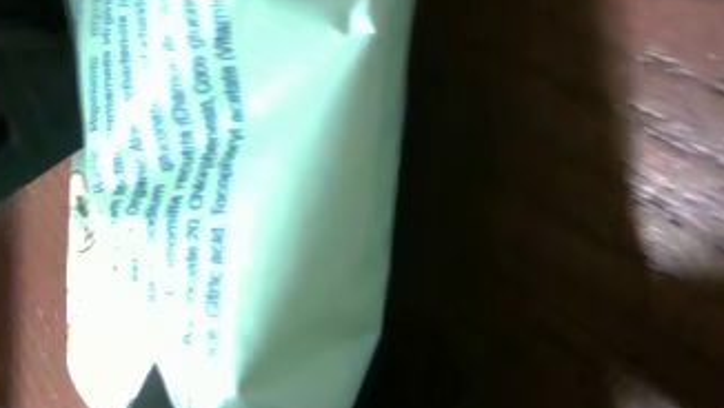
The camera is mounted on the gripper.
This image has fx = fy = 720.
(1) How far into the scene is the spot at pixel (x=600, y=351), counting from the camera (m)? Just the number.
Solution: 0.073
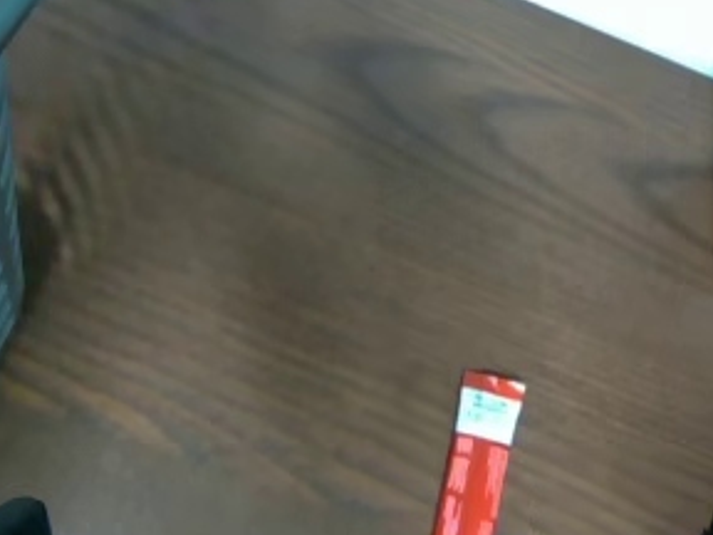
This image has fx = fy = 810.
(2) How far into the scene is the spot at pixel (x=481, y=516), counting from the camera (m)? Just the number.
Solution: 0.409
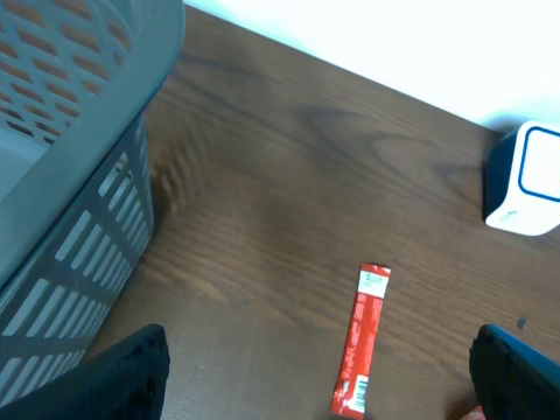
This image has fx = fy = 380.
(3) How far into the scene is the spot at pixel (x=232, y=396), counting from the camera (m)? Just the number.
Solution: 0.366
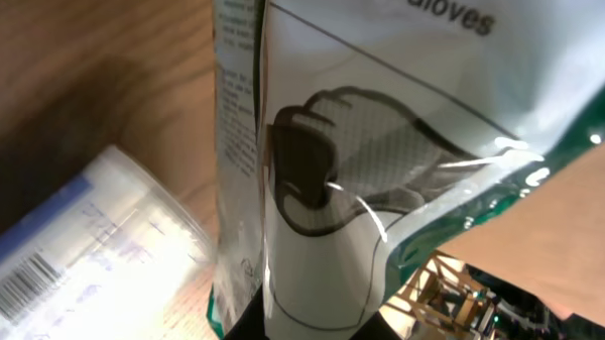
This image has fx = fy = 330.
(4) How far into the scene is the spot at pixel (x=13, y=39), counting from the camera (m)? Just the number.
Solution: 0.147
